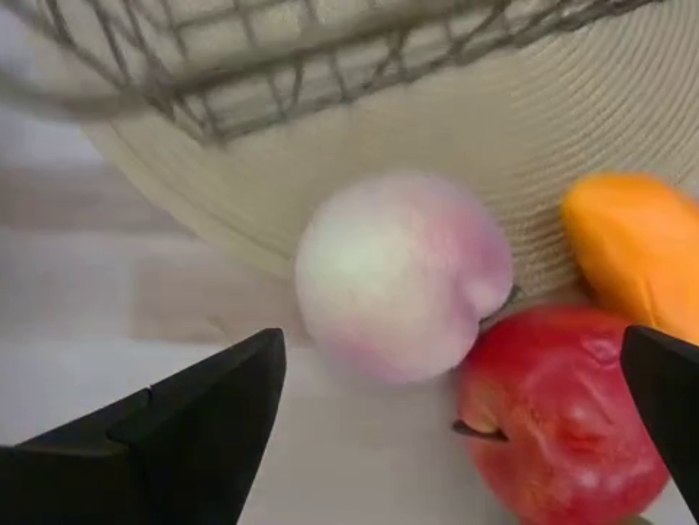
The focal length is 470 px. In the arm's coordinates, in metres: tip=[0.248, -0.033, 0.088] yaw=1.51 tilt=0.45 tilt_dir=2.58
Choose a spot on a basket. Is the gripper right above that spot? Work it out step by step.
Basket: at (305, 51)
Going straight down, the gripper lands at: (417, 334)
Offset right in the image ≈ -0.034 m
Offset up in the image ≈ 0.117 m
Image right, in the arm's axes = (cos(yaw), sin(yaw)) = (cos(1.51), sin(1.51)) = (0.061, 0.998)
Image up, in the arm's axes = (-sin(yaw), cos(yaw)) = (-0.998, 0.061)
Move = offset right * image right + offset up * image up = -0.034 * (0.061, 0.998) + 0.117 * (-0.998, 0.061) = (-0.119, -0.027) m
Target = tip + move = (0.248, -0.033) + (-0.119, -0.027) = (0.129, -0.060) m
Distance to move = sqrt((-0.119)^2 + (-0.027)^2) = 0.122 m
Lined up (within 0.02 m)? 0.122 >= 0.02, so no
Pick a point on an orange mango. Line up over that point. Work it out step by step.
Orange mango: at (666, 263)
Going straight down, the gripper lands at: (417, 334)
Offset right in the image ≈ 0.102 m
Offset up in the image ≈ 0.023 m
Image right, in the arm's axes = (cos(yaw), sin(yaw)) = (cos(1.51), sin(1.51)) = (0.061, 0.998)
Image up, in the arm's axes = (-sin(yaw), cos(yaw)) = (-0.998, 0.061)
Move = offset right * image right + offset up * image up = 0.102 * (0.061, 0.998) + 0.023 * (-0.998, 0.061) = (-0.017, 0.103) m
Target = tip + move = (0.248, -0.033) + (-0.017, 0.103) = (0.231, 0.070) m
Distance to move = sqrt((-0.017)^2 + 0.103^2) = 0.104 m
Already lined up (within 0.02 m)? 0.104 >= 0.02, so no
